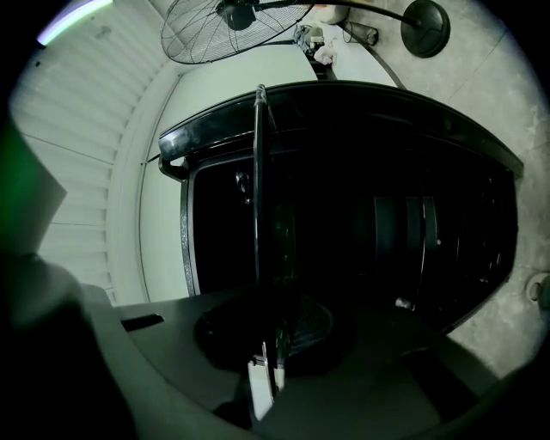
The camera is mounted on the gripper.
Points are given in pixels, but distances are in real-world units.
the point at column 186, row 174 to the point at column 245, row 155 dist ... 10.8 centimeters
deeper of the point at column 183, row 217 and the point at column 243, row 130 ... the point at column 183, row 217
lens-to-point at column 380, row 212 distance ... 37.7 centimeters
depth at the point at column 228, row 125 ... 12.4 centimeters
depth at the point at column 186, row 174 ... 18.5 centimeters
the point at column 245, row 155 distance from lens ... 16.8 centimeters
the point at column 228, row 125–the point at column 380, row 212 distance ... 48.9 centimeters
the point at column 186, row 198 depth ... 18.2 centimeters
